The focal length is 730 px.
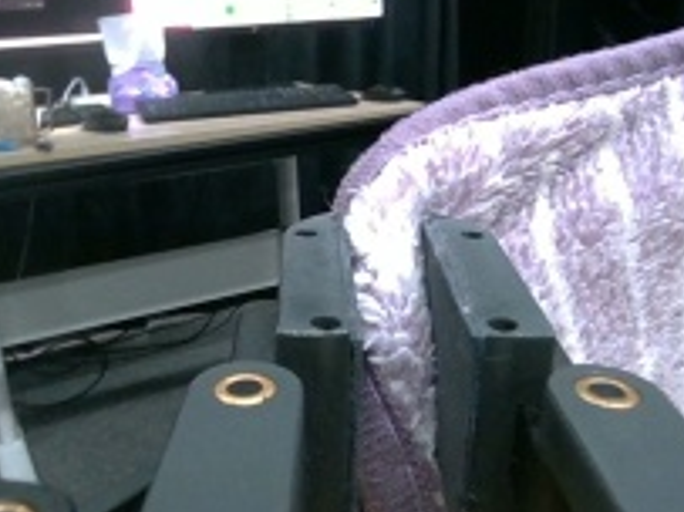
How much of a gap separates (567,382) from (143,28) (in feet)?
5.132

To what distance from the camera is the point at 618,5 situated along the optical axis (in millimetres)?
1430

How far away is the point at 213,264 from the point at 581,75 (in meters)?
1.756

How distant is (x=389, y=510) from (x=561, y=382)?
0.031 meters

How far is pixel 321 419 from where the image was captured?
0.077 meters

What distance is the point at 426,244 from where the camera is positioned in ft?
0.320

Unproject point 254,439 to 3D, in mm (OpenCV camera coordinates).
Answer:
(-7, 15, 61)

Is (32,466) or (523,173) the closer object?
(523,173)

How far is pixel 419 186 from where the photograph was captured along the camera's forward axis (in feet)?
0.350

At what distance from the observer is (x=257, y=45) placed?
1898mm

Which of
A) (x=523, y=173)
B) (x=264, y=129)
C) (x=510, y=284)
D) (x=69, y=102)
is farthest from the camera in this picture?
(x=69, y=102)

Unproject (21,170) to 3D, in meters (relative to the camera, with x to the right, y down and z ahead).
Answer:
(-0.465, -0.125, 1.038)

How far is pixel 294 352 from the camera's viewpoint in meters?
0.074

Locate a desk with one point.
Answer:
(139, 136)

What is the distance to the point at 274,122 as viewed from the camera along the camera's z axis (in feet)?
4.369

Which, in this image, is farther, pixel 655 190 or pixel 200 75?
pixel 200 75

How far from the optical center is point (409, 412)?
0.092 meters

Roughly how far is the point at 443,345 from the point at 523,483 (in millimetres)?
18
